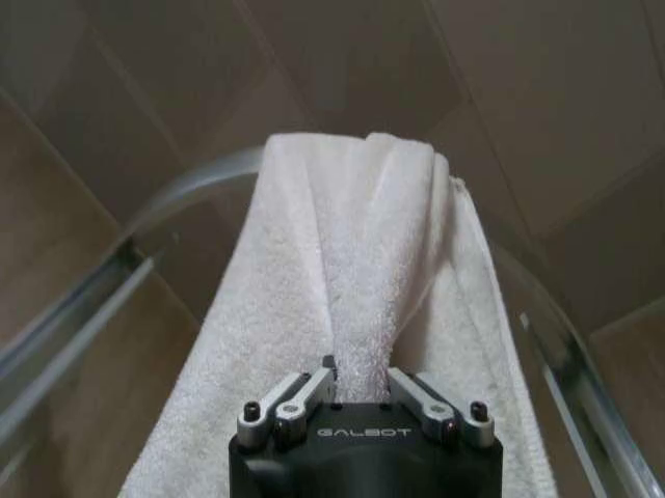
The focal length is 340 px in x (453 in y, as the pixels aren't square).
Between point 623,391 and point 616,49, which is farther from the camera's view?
point 623,391

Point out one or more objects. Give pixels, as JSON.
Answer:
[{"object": "white towel", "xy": [348, 270]}]

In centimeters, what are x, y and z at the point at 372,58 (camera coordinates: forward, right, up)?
(70.1, 7.6, 30.5)

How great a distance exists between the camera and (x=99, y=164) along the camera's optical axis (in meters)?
0.89

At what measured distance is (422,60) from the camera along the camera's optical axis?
68.8cm

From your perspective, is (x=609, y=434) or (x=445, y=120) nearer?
(x=609, y=434)

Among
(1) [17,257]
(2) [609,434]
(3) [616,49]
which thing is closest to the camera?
(2) [609,434]

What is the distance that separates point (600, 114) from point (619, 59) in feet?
0.25

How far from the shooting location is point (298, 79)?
739 mm

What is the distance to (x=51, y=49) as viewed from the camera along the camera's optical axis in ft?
2.60

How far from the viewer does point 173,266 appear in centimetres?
96.4

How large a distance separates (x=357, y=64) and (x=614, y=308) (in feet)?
2.52

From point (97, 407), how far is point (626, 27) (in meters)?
1.23

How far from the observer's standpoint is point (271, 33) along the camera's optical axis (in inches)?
28.10

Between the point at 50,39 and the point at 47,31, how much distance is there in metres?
0.01

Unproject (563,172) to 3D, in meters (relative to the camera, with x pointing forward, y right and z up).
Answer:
(0.727, 0.493, 0.132)

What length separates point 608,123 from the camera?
26.76 inches

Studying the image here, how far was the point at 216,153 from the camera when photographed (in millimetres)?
829
